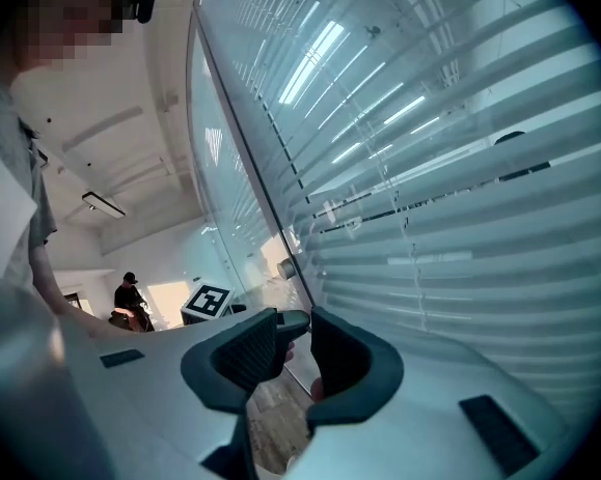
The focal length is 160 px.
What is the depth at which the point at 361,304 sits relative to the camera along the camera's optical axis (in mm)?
187

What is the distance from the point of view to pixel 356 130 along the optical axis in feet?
0.364

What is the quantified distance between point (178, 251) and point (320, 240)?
14.433ft

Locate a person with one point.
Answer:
[129, 290]

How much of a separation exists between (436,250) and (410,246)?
0.83 inches

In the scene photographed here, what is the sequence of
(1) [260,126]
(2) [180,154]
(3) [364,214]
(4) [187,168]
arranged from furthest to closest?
(4) [187,168] > (2) [180,154] > (1) [260,126] > (3) [364,214]

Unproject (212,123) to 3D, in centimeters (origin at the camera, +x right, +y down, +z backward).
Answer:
(-34.0, -44.8, -46.2)

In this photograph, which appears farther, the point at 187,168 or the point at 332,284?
the point at 187,168

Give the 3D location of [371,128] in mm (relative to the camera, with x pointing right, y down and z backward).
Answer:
(57, -87, -101)

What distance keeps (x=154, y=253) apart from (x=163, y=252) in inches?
10.00

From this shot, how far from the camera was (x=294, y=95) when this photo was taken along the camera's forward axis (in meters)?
0.139

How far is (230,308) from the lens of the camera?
0.751 ft

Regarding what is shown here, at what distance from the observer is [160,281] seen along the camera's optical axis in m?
2.986

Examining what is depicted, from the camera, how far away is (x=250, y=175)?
241 mm

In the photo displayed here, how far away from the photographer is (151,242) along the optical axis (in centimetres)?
298.8

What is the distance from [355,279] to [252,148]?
26.5 cm

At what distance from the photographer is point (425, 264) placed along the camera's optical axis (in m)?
0.110

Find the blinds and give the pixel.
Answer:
(462, 195)

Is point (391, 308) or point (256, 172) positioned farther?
point (256, 172)
